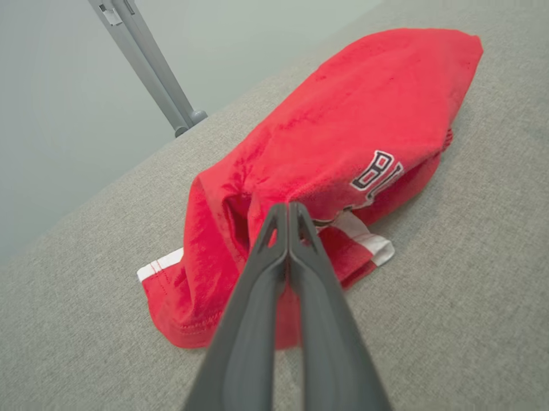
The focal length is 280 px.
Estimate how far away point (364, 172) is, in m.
0.13
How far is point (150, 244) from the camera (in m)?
0.24
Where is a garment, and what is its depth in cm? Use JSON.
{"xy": [343, 149], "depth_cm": 14.4}
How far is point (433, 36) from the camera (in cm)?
21.4
